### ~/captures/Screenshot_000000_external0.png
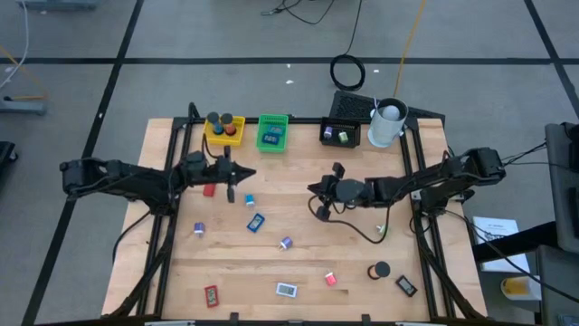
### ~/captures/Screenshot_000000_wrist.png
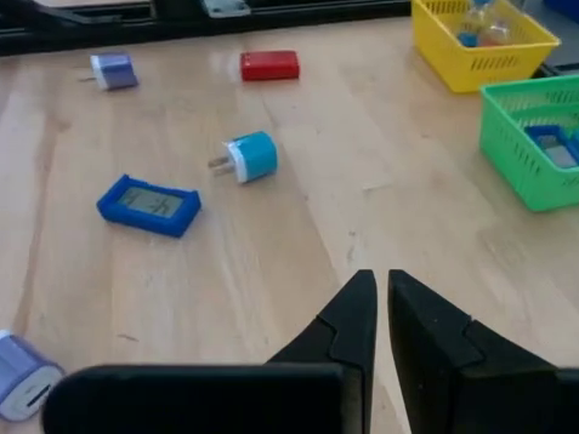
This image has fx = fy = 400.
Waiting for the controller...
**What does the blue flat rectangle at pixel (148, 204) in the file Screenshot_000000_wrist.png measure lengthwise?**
Approx. 6.7 cm

